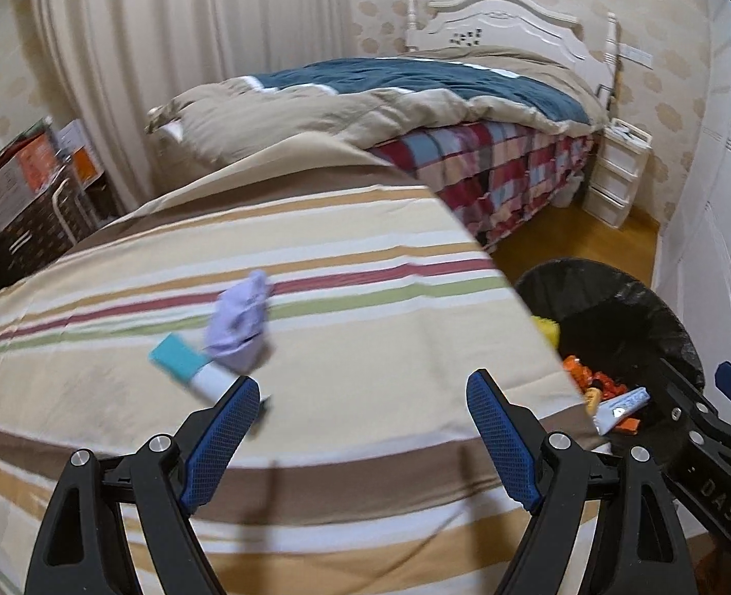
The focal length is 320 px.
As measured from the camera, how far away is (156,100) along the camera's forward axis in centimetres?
122.0

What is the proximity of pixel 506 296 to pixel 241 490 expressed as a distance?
0.191 metres

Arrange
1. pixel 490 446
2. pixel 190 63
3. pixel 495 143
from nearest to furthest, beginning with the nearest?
pixel 490 446 → pixel 495 143 → pixel 190 63

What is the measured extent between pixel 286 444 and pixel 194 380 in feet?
0.209

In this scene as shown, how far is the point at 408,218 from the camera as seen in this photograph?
0.261 m

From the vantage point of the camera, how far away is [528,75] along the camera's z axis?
3.733 feet

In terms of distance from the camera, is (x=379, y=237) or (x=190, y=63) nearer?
(x=379, y=237)

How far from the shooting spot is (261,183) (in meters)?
0.303

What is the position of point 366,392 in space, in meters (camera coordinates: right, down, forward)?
(0.001, 0.048, 0.154)

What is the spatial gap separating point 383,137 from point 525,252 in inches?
40.65

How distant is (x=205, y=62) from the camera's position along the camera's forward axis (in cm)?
128.2

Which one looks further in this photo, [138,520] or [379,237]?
[379,237]

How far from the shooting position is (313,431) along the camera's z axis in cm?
14.0

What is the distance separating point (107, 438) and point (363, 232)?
0.240 m

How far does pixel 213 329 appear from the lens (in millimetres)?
166

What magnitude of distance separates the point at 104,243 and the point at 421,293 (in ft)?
1.165

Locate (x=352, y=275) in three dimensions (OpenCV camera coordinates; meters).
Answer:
(-0.009, -0.015, 0.215)

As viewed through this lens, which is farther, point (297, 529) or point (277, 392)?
point (277, 392)

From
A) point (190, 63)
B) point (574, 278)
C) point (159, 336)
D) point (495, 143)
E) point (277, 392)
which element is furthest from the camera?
point (190, 63)

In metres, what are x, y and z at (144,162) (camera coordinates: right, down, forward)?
(-1.283, -0.787, 1.378)

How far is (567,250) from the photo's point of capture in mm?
1227

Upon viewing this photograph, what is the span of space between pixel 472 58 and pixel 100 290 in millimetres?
2035

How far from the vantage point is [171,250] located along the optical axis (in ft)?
0.826
